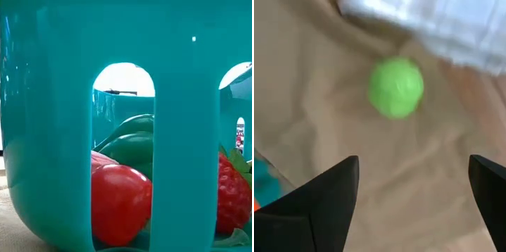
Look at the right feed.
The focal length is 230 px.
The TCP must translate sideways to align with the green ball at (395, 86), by 0.009 m to the left.
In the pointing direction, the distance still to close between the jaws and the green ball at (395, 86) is 0.092 m.
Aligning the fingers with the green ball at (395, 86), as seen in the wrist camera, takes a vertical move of 0.019 m up.
